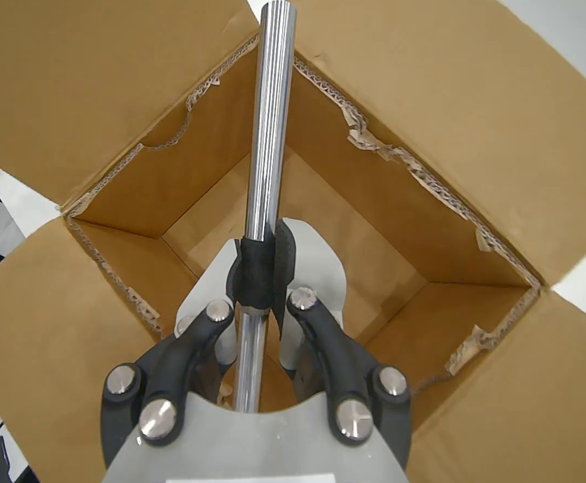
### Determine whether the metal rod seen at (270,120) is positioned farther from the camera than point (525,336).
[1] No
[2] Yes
[1]

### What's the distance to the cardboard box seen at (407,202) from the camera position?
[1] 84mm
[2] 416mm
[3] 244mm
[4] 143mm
[3]

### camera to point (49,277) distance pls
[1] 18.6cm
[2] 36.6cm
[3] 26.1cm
[1]

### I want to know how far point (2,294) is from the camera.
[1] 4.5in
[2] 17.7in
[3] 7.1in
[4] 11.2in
[3]

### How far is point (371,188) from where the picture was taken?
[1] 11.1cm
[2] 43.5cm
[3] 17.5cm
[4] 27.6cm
[4]

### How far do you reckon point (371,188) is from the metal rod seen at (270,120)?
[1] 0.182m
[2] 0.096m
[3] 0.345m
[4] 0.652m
[1]

